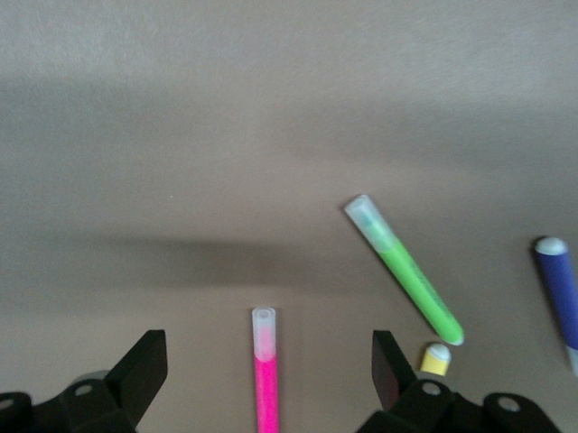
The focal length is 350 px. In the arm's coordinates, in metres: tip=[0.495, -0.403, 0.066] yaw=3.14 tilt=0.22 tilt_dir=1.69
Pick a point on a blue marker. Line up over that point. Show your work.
Blue marker: pixel (553, 254)
Spot straight below the gripper: (272, 280)
Error right in the picture ≈ 0.180 m
Error up in the picture ≈ 0.016 m
Picture right, in the arm's axes = (cos(yaw), sin(yaw)) = (cos(3.14), sin(3.14)) = (-1.000, 0.002)
Picture up, in the arm's axes = (-sin(yaw), cos(yaw)) = (-0.002, -1.000)
Move = error right × picture right + error up × picture up = 0.180 × (-1.000, 0.002) + 0.016 × (-0.002, -1.000) = (-0.180, -0.016) m
Target = tip + move = (0.495, -0.403) + (-0.180, -0.016) = (0.315, -0.419) m
Distance to move = √((-0.180)² + (-0.016)²) = 0.181 m
Lined up already (within 0.02 m)? 0.181 ≥ 0.02, so no
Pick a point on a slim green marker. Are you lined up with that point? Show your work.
Slim green marker: pixel (362, 211)
Spot straight below the gripper: (272, 280)
Error right in the picture ≈ 0.056 m
Error up in the picture ≈ 0.049 m
Picture right, in the arm's axes = (cos(yaw), sin(yaw)) = (cos(3.14), sin(3.14)) = (-1.000, 0.002)
Picture up, in the arm's axes = (-sin(yaw), cos(yaw)) = (-0.002, -1.000)
Move = error right × picture right + error up × picture up = 0.056 × (-1.000, 0.002) + 0.049 × (-0.002, -1.000) = (-0.056, -0.049) m
Target = tip + move = (0.495, -0.403) + (-0.056, -0.049) = (0.439, -0.452) m
Distance to move = √((-0.056)² + (-0.049)²) = 0.074 m
Lined up (within 0.02 m)? 0.074 ≥ 0.02, so no
